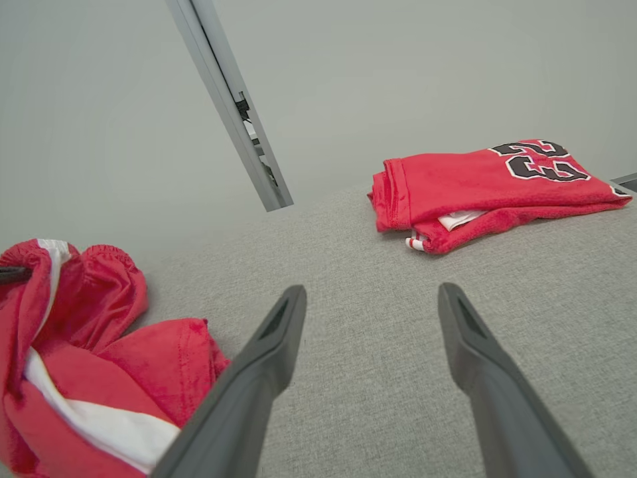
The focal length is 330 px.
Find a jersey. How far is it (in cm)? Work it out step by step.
Position in the image: (488, 182)
Endpoints: (375, 213), (596, 177)
Size in pixels = sqrt((596 - 375)^2 + (213 - 177)^2) = 224 px
Actual size: about 21.6 cm
Distance = focal length * actual size / size in pixels = 330 * 21.6 / 224 = 31.8 cm
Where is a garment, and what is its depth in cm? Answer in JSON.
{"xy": [77, 358], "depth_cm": 20.7}
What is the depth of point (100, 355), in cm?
21.3
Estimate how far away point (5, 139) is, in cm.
59.5
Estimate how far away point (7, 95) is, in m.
0.563
